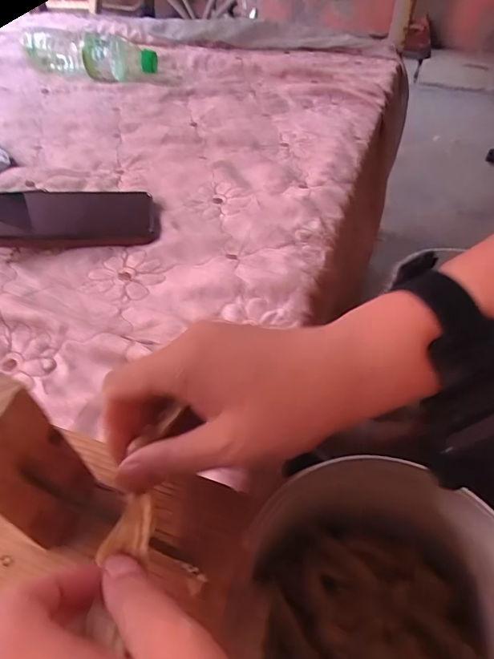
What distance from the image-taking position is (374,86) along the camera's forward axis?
26.47 inches

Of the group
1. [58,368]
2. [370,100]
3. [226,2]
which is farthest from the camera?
[226,2]

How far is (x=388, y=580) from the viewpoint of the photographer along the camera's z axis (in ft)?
1.571

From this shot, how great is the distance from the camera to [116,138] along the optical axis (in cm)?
58.5

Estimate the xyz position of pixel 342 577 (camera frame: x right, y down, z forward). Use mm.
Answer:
(101, 265, 478)

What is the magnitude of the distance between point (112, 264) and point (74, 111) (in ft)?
1.169

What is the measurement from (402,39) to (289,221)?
51.0 centimetres

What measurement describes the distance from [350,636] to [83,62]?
33.85 inches

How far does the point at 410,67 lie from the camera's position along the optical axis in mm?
1532

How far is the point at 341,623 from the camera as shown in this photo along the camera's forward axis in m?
0.453

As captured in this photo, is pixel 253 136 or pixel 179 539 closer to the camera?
pixel 179 539

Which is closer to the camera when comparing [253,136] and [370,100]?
[253,136]

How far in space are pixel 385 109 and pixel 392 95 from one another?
0.151 feet

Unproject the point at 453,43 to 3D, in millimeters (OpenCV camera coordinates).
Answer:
(671, -929, 1455)

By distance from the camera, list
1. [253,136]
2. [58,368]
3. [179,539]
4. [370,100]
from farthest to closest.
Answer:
1. [370,100]
2. [253,136]
3. [58,368]
4. [179,539]

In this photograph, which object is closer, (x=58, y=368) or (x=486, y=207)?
(x=58, y=368)

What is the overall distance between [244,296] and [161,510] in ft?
0.655

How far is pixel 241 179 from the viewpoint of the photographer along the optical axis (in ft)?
1.675

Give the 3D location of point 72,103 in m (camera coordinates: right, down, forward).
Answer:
(-0.258, -0.334, 0.662)

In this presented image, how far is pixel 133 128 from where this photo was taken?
23.42 inches

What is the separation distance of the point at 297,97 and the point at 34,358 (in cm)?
51.8

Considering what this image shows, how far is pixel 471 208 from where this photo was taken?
1055mm

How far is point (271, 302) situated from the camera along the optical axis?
1.261ft
